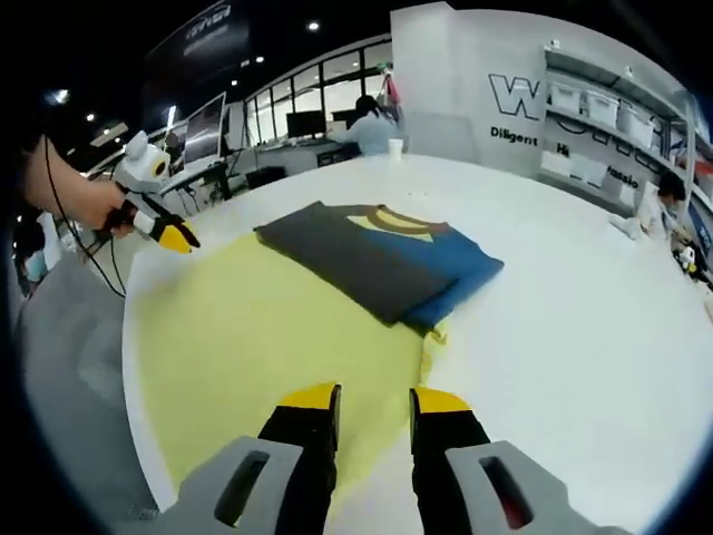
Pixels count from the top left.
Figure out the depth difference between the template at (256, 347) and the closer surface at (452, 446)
12.3cm.
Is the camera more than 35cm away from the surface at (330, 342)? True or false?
False.
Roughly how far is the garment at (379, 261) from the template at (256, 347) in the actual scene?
16.1cm.
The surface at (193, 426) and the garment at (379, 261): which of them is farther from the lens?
The garment at (379, 261).
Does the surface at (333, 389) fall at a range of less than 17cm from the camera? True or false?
True.
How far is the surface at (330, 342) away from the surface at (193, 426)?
13.9cm.
